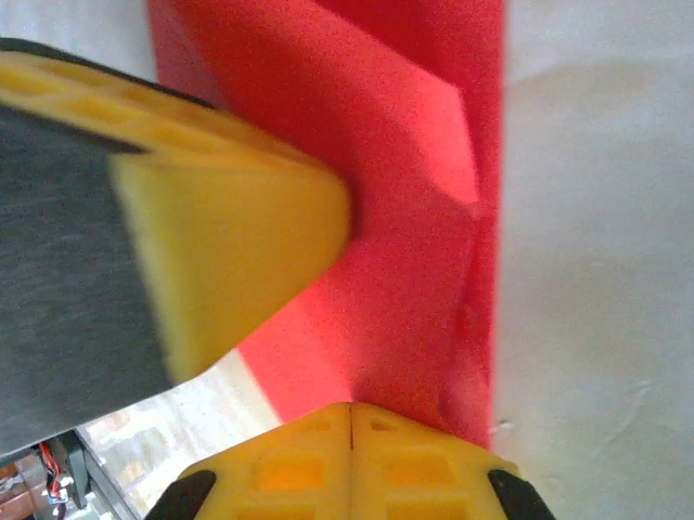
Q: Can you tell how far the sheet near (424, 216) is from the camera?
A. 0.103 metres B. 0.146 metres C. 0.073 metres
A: C
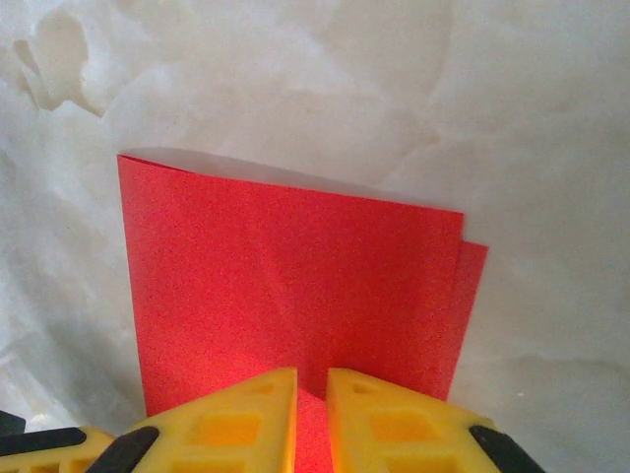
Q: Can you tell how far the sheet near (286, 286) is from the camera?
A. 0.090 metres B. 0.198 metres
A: A
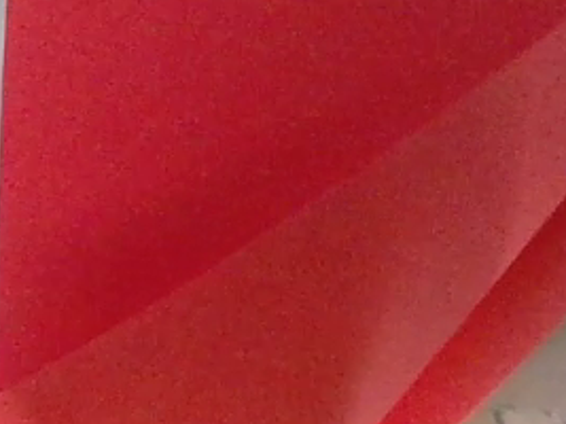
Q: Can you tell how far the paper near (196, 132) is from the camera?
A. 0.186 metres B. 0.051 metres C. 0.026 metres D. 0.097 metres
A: D
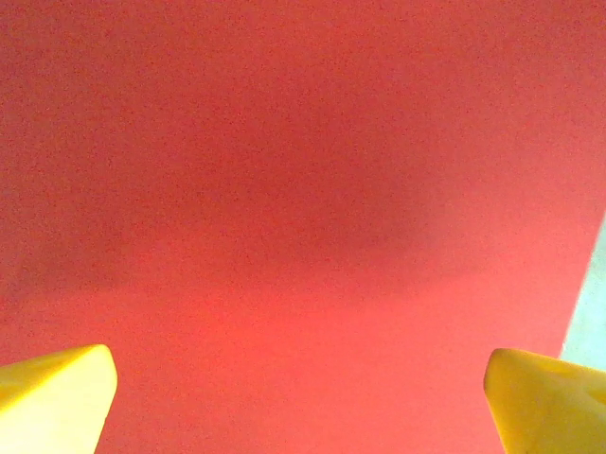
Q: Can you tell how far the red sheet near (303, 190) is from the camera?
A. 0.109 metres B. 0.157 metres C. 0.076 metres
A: A
